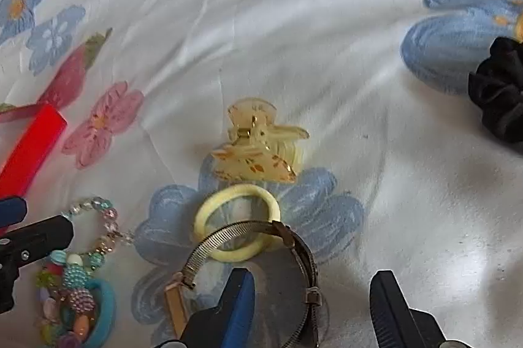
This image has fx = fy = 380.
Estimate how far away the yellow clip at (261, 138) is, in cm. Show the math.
Real span ~ 3.6 cm
Endpoints: (249, 181), (272, 105)
Apparent span = sqrt((272 - 249)**2 + (181 - 105)**2) = 79 px
Depth = focal length * real span / apparent span = 380 * 3.6 / 79 = 17.3 cm
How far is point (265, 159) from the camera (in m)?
0.162
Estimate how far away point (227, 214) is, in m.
0.169
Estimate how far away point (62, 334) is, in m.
0.149
